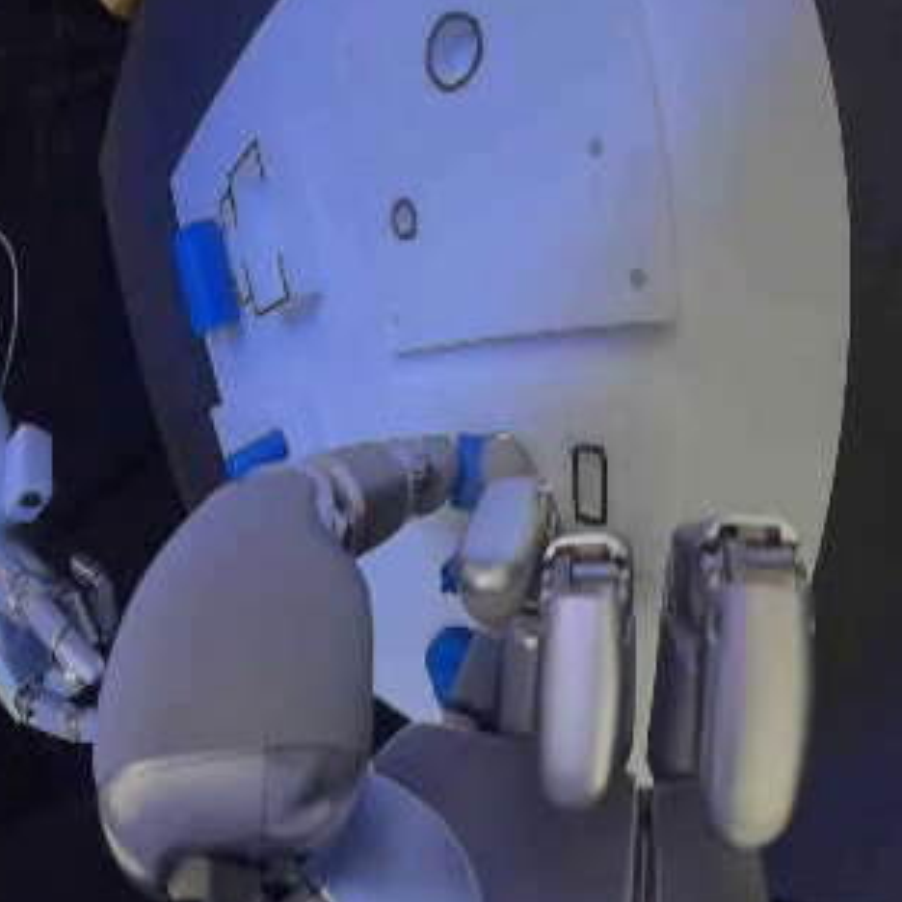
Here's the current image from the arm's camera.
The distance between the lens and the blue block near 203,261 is 204 mm.
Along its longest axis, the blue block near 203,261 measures 55 mm.
